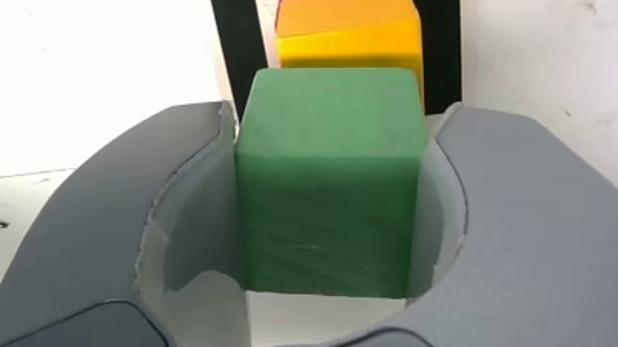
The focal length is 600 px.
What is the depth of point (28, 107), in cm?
28.2
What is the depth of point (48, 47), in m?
0.26
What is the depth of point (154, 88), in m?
0.27
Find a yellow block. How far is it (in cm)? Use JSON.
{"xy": [359, 25], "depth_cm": 16.8}
